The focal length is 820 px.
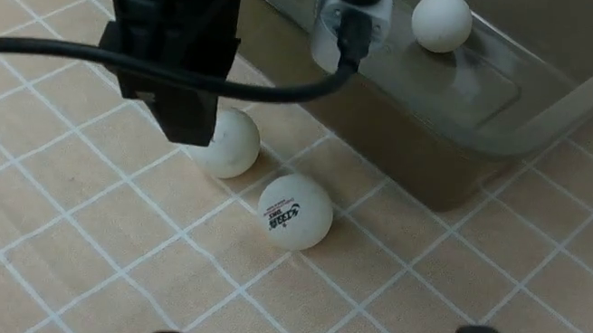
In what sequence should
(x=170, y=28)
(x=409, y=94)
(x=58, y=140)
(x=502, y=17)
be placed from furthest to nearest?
1. (x=502, y=17)
2. (x=58, y=140)
3. (x=409, y=94)
4. (x=170, y=28)

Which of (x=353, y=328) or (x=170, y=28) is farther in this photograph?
(x=353, y=328)

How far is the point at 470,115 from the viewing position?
20.66 inches

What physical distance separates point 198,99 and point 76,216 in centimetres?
12.8

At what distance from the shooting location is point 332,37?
0.982 feet

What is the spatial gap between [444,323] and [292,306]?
80 mm

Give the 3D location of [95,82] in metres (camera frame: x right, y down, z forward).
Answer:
(-0.126, -0.053, 0.517)

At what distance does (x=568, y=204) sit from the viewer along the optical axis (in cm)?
49.5

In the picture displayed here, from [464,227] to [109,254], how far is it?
0.20 meters

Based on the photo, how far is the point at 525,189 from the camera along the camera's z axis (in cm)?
49.9

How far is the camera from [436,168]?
17.17 inches

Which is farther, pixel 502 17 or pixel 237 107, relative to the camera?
pixel 502 17

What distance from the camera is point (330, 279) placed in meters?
0.44

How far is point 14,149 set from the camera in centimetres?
47.3

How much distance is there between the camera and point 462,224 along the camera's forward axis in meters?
0.47

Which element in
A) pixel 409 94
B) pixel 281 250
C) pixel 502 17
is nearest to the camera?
pixel 409 94

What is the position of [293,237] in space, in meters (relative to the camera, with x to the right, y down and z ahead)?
(-0.001, 0.037, 0.425)

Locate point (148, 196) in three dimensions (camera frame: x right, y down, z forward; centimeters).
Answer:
(-8.3, 1.7, 46.1)

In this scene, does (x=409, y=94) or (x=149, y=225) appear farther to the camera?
(x=149, y=225)

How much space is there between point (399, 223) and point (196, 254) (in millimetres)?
118

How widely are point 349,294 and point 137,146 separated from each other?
155 millimetres

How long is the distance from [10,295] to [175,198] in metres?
0.10

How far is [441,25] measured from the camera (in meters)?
0.53
